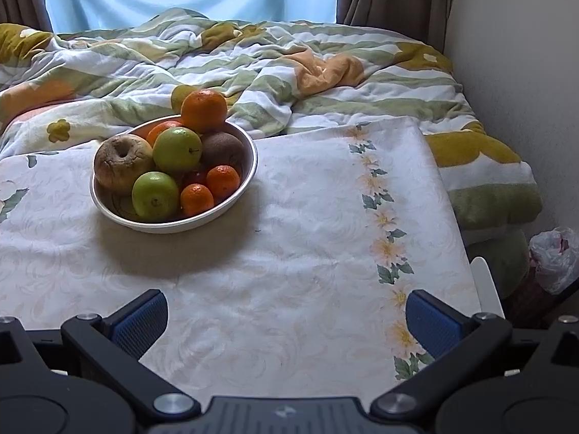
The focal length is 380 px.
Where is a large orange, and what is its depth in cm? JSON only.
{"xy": [203, 112], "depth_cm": 42.4}
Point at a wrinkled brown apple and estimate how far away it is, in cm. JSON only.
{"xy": [124, 156], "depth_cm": 38.6}
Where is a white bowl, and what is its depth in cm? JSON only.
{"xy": [110, 204], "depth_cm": 38.2}
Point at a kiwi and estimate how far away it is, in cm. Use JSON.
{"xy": [220, 146], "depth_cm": 41.5}
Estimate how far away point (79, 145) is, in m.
0.779
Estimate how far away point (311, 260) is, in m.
0.361
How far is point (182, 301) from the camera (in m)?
0.327
